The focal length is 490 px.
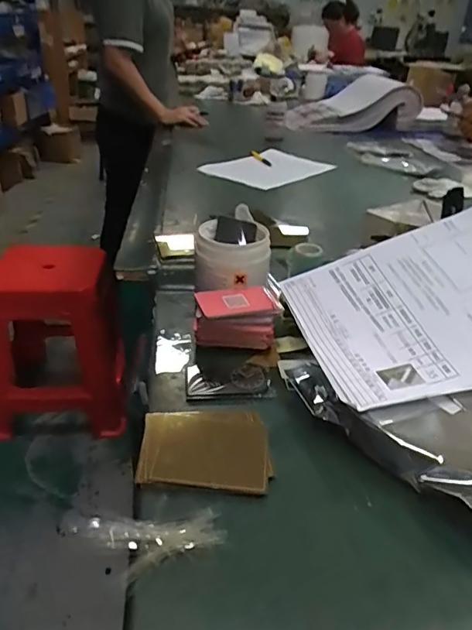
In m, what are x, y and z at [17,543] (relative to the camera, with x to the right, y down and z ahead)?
(-0.498, 0.521, 1.115)

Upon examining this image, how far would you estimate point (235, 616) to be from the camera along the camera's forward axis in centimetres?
31.7

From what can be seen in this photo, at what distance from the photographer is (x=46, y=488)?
1.24 metres

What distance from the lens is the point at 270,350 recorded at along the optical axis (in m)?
0.57

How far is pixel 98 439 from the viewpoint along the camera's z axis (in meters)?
1.43

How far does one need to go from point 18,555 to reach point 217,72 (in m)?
2.19

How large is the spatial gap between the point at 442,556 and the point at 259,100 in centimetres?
198.6

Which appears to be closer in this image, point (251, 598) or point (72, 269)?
point (251, 598)

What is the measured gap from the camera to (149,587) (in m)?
0.33

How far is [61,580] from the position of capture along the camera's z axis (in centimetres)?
104.9

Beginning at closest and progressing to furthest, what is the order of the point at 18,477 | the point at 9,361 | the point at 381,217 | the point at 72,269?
the point at 381,217, the point at 18,477, the point at 72,269, the point at 9,361

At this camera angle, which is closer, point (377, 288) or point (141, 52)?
point (377, 288)

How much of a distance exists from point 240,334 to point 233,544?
9.59 inches

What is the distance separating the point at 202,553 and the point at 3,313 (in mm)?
1141

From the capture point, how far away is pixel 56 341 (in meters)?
1.77

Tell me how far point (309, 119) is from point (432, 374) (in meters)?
1.34

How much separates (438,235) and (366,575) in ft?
1.26

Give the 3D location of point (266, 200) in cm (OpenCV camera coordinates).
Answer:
(6.7, -25.1, 106.7)

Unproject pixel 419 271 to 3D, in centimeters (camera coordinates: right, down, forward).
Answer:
(20.5, -4.9, 54.6)

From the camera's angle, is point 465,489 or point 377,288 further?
point 377,288

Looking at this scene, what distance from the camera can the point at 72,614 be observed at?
1006 millimetres

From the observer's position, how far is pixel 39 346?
5.071 ft

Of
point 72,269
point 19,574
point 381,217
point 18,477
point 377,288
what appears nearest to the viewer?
point 377,288
